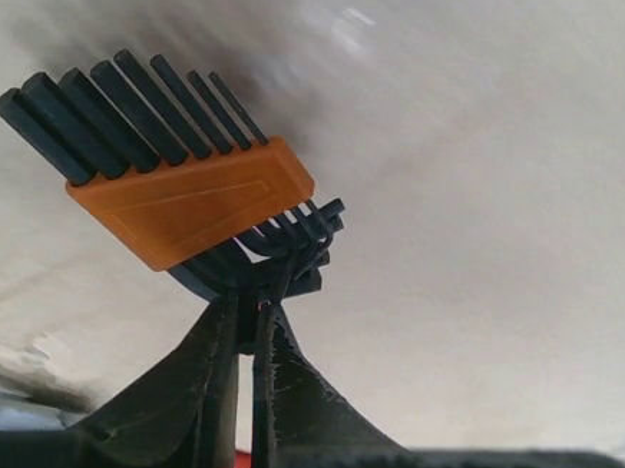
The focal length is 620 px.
**Question:** Give me the depth of point column 231, row 112.
**Answer:** 141 mm

**Question:** How much distance separates the camera from point column 164, row 231?
**Answer:** 131 mm

**Question:** Depth reading at point column 161, row 450?
**Answer:** 64 mm

**Question:** Judge whether point column 465, row 334 lies more than 500 mm away from the camera.
**Answer:** no

